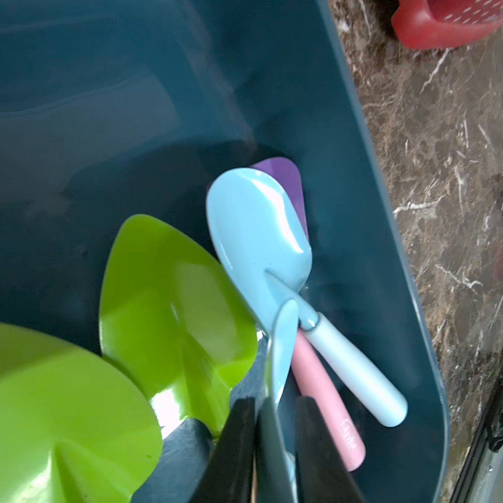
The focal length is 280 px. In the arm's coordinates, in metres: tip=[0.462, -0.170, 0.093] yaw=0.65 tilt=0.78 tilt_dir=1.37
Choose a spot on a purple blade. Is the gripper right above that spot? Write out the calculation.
Purple blade: pixel (283, 174)
Spot straight below the gripper: (201, 357)
Error right in the picture ~ 0.045 m
Error up in the picture ~ 0.094 m
Picture right, in the arm's axes = (cos(yaw), sin(yaw)) = (cos(0.65), sin(0.65)) = (0.796, 0.605)
Picture up, in the arm's axes = (-sin(yaw), cos(yaw)) = (-0.605, 0.796)
Move = error right * picture right + error up * picture up = 0.045 * (0.796, 0.605) + 0.094 * (-0.605, 0.796) = (-0.021, 0.102) m
Target = tip + move = (0.462, -0.170) + (-0.021, 0.102) = (0.441, -0.068) m
Distance to move = sqrt((-0.021)**2 + 0.102**2) = 0.104 m
Lined up (within 0.02 m)? 0.104 >= 0.02, so no
